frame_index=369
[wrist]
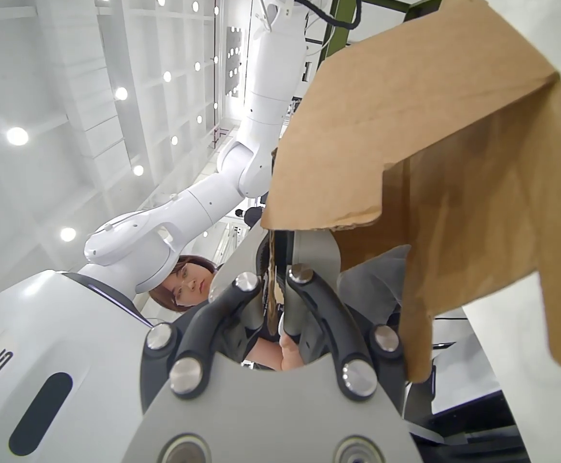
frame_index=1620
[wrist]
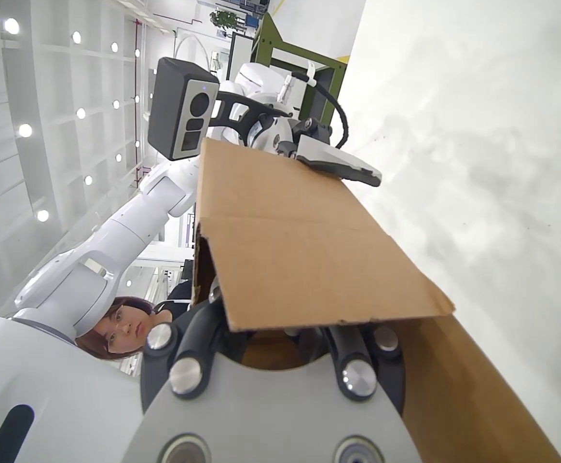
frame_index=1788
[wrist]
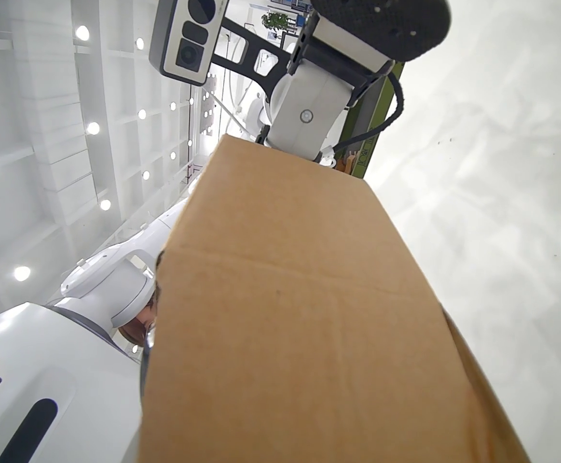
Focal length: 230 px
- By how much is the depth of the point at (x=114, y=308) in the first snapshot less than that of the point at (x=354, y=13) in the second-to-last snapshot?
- 41.8 in
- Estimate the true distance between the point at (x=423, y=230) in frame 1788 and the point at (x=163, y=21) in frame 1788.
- about 15.6 in
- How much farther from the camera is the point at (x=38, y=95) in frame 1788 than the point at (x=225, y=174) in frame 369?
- 89.0 in
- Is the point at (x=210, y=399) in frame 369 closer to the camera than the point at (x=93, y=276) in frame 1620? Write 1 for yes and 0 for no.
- 1
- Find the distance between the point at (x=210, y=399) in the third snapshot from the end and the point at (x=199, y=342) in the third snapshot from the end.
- about 0.5 in
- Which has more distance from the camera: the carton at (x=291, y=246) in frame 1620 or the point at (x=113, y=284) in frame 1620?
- the point at (x=113, y=284) in frame 1620
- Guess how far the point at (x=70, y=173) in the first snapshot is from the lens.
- about 133.0 in
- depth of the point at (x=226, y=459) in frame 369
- about 1.9 in
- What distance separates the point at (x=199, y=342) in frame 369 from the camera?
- about 2.5 in
